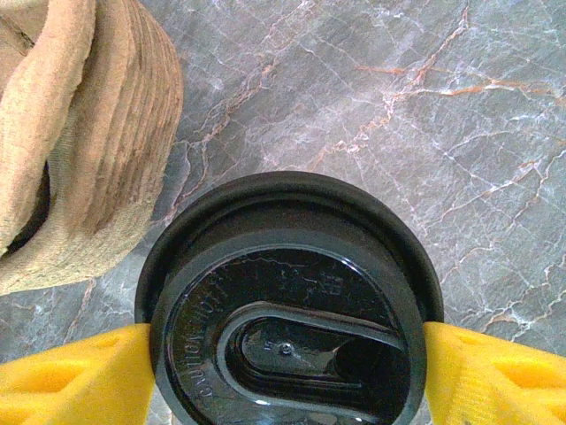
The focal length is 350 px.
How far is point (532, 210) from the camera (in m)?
0.139
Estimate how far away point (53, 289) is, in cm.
17.2
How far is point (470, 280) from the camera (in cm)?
14.1
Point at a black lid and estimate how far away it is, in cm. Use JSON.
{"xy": [287, 294], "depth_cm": 8.3}
